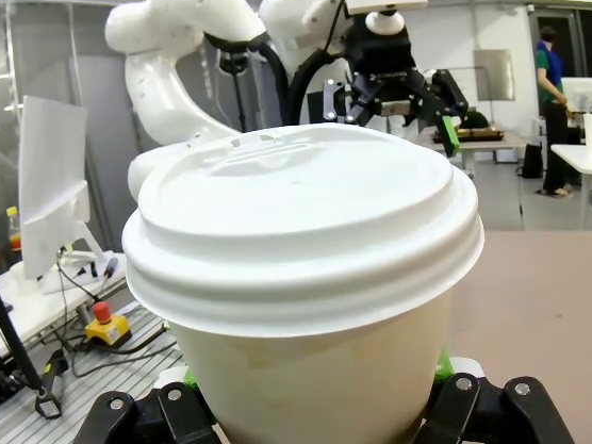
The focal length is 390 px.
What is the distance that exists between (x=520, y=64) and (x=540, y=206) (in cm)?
299.6

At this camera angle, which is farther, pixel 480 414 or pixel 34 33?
pixel 34 33

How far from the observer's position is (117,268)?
0.952 meters

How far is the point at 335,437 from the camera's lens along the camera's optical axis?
0.084 metres

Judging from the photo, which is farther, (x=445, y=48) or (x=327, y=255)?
(x=445, y=48)

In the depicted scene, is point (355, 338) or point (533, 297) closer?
point (355, 338)

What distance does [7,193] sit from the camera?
2347 mm

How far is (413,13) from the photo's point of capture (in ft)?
17.533

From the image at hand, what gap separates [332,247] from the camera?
0.065 meters

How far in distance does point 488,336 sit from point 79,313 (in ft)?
2.791

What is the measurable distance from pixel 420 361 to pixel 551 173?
4.453 m

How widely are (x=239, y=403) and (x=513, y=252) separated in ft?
2.176

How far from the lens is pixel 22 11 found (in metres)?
2.233

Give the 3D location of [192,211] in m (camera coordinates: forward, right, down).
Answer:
(0.078, -0.021, -0.002)

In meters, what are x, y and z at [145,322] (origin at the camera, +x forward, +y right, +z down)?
(0.879, -0.368, 0.243)

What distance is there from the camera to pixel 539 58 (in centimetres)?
321.7

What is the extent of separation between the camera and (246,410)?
3.32 inches
